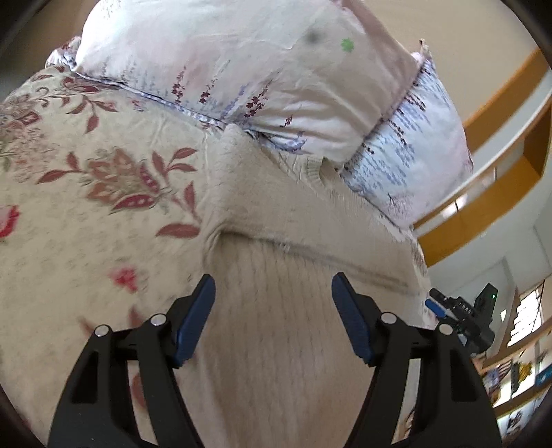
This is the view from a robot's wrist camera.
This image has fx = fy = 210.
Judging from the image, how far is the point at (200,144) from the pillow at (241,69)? 104 millimetres
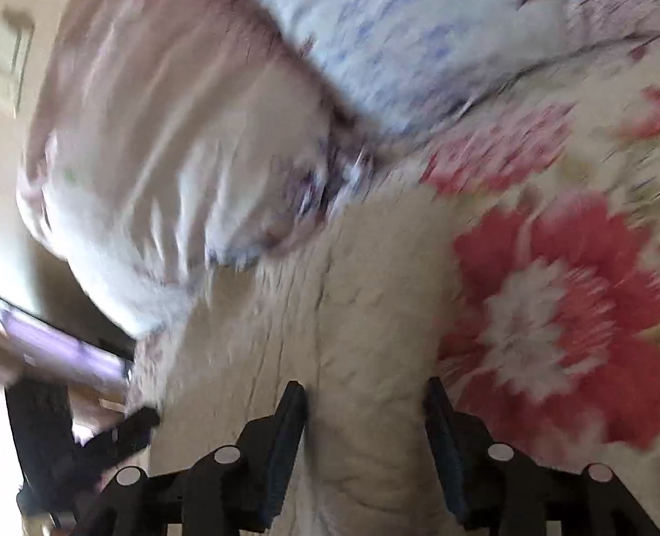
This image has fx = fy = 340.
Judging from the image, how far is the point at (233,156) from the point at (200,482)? 220 millimetres
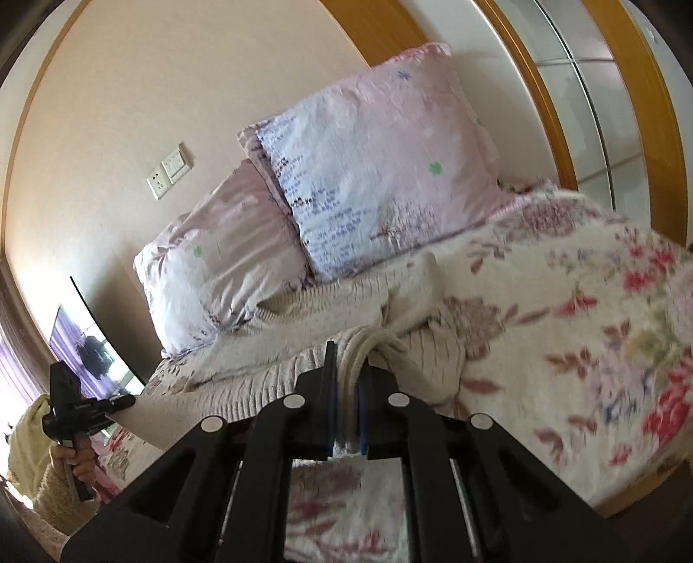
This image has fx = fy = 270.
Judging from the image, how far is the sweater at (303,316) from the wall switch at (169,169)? 567 millimetres
